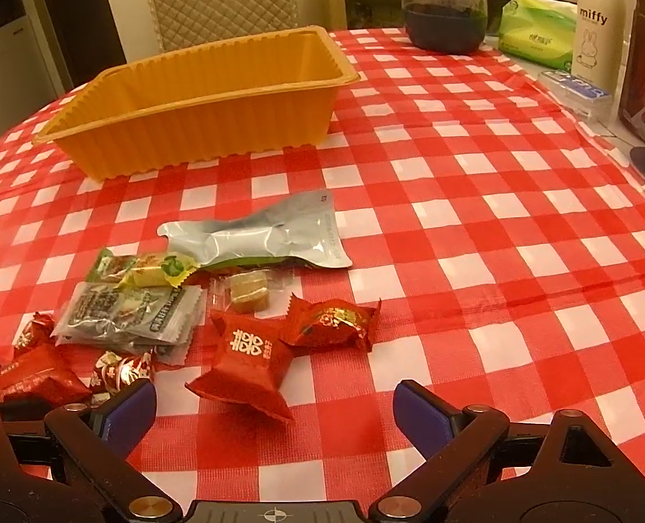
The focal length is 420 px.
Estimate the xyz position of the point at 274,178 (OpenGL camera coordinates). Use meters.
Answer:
(-0.037, 0.066, -0.327)

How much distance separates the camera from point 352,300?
0.764ft

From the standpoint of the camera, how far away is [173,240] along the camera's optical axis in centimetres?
23.6

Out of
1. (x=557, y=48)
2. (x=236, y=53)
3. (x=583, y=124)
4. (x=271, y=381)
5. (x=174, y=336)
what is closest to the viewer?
(x=271, y=381)

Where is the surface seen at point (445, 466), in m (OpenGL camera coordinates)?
(0.023, -0.037, -0.069)

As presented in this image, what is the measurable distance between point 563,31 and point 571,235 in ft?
1.414

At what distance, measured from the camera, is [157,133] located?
315mm

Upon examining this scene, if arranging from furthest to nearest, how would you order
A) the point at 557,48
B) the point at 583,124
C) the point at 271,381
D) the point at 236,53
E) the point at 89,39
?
the point at 89,39 > the point at 557,48 > the point at 236,53 > the point at 583,124 > the point at 271,381

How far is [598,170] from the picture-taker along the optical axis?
1.038 feet

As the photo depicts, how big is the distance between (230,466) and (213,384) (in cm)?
3.8

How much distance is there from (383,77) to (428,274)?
0.323 meters

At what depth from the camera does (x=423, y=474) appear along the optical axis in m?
0.066

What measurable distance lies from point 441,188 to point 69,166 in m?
0.364

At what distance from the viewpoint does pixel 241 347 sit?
18.0 cm

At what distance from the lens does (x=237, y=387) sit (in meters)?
0.170

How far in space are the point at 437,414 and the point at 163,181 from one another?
1.010 ft

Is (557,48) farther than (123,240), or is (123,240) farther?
(557,48)

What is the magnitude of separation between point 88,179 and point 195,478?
312 millimetres

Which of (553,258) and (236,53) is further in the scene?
(236,53)

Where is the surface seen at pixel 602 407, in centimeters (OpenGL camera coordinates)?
(14.5, -7.0, -17.1)

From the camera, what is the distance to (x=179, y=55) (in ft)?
1.432

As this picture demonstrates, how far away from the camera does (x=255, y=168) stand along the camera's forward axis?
340mm

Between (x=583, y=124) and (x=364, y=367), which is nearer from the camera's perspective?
(x=364, y=367)
